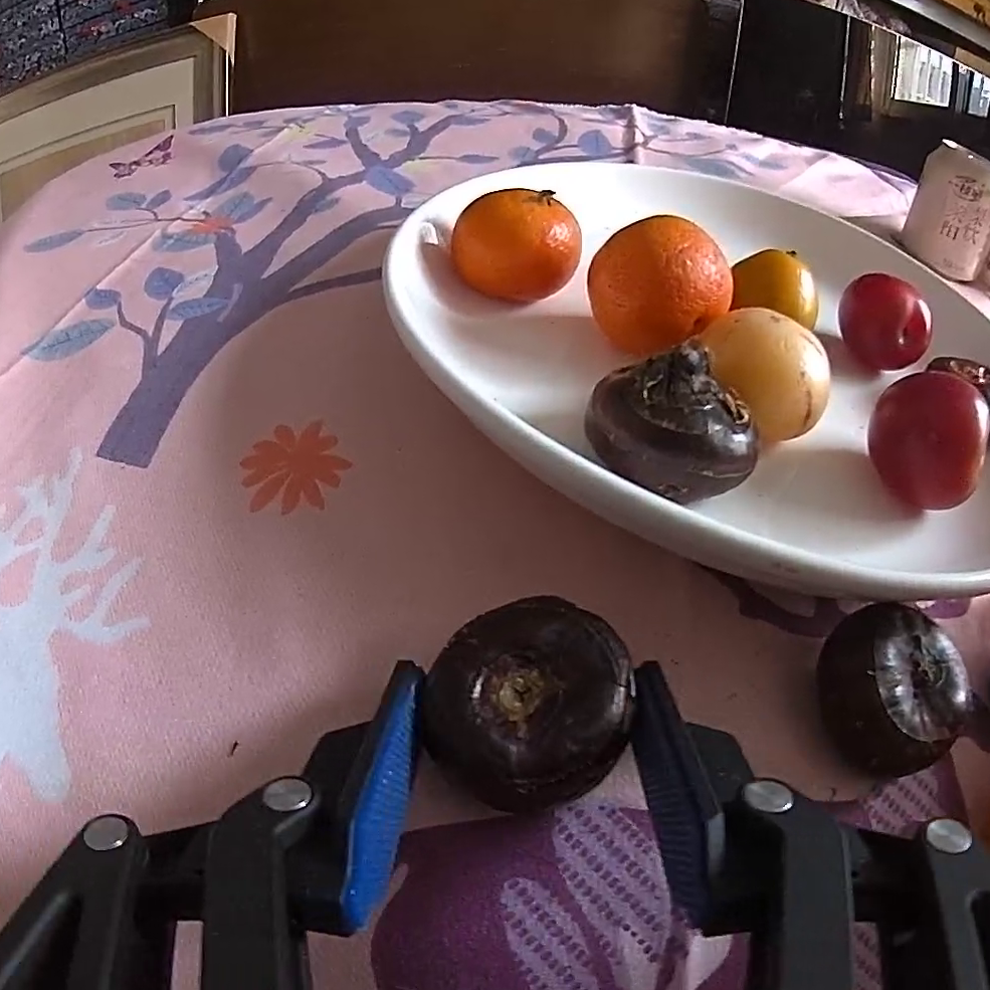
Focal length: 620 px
Q1. Assuming identical actual sizes, which would cover fewer pixels: the dark fruit at (x=525, y=699) or the big orange at (x=659, y=281)?
A1. the big orange

Q2. Going from the top of the image toward the bottom, which do you get to later: the dark fruit at (x=525, y=699) or the big orange at (x=659, y=281)?
A2. the dark fruit

Q3. Would the dark fruit at (x=525, y=699) need a longer hook than the big orange at (x=659, y=281) to pull it in to the camera?
A3. no

